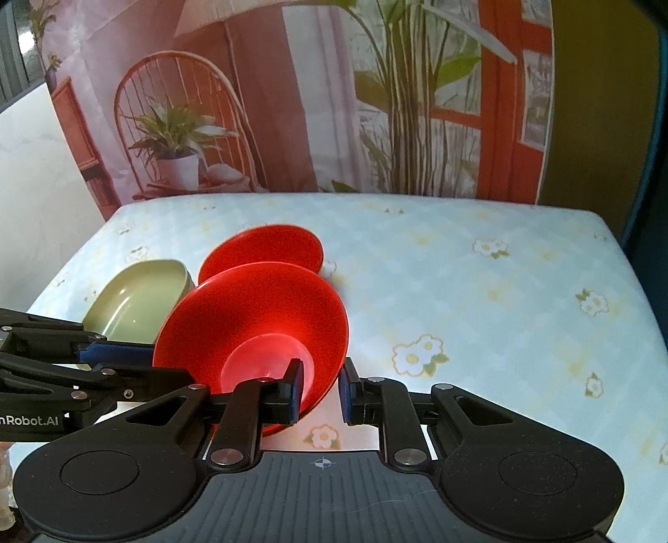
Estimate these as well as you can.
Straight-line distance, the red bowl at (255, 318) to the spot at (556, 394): 239 mm.
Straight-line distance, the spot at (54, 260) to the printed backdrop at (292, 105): 1093 mm.
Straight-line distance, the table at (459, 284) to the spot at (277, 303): 195 mm.
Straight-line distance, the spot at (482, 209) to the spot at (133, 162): 808 mm.
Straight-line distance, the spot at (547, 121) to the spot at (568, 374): 354 mm.
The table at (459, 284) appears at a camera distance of 290 mm.
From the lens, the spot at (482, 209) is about 387 mm away.
